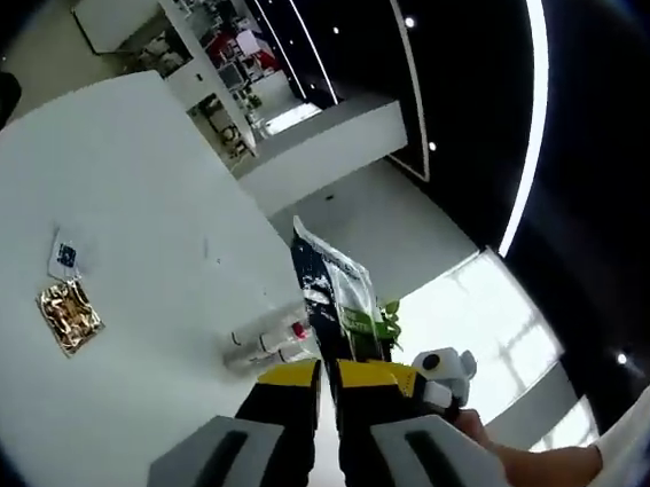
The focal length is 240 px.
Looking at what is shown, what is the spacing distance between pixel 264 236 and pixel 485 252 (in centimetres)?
271.3

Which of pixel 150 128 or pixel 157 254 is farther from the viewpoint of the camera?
pixel 150 128

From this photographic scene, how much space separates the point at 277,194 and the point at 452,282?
2.321 meters

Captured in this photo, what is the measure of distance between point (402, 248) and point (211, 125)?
399.0 cm

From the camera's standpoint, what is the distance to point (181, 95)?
1.489 meters

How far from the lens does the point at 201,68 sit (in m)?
1.519

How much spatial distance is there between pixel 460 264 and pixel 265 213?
8.168ft

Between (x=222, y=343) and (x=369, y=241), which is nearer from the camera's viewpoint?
(x=222, y=343)

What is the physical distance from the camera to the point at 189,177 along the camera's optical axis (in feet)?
1.779

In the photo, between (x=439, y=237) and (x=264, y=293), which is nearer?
(x=264, y=293)

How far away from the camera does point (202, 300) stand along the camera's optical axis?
1.201 feet

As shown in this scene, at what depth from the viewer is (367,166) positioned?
3915 mm

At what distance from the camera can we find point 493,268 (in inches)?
93.79

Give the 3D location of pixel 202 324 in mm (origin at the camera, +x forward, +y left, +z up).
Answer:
(330, 193, -127)

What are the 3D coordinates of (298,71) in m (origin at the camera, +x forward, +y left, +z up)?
(4.845, 0.642, 4.235)

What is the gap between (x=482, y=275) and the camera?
7.863 ft

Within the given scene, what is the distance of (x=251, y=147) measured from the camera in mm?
2188
